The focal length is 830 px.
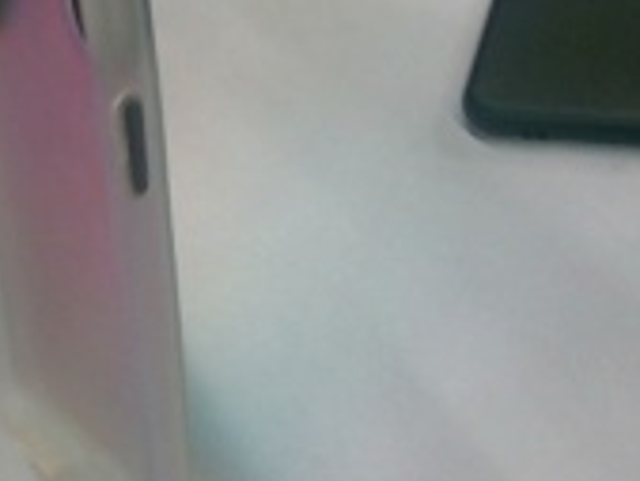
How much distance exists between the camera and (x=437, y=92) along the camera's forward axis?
262mm

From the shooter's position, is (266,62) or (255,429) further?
(266,62)

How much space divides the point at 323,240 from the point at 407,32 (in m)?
0.083

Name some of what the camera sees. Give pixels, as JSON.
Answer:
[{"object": "case", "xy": [66, 187]}]

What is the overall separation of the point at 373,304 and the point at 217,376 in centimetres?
4.8

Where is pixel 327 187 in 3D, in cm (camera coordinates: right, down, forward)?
(0.2, -1.7, 25.5)

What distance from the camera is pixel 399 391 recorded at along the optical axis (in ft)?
0.706

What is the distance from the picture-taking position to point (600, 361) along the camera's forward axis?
206 mm

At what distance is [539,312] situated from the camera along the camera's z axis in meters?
0.216

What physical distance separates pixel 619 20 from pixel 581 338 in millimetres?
96

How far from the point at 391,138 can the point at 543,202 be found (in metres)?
0.051

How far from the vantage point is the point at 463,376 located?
0.698 feet

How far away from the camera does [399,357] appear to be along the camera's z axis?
0.220 m

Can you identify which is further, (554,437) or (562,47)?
(562,47)

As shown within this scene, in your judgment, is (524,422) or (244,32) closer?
(524,422)

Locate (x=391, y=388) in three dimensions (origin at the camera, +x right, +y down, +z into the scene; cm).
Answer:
(1.7, 3.7, 21.7)

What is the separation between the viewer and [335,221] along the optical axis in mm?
248

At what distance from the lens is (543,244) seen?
0.225m
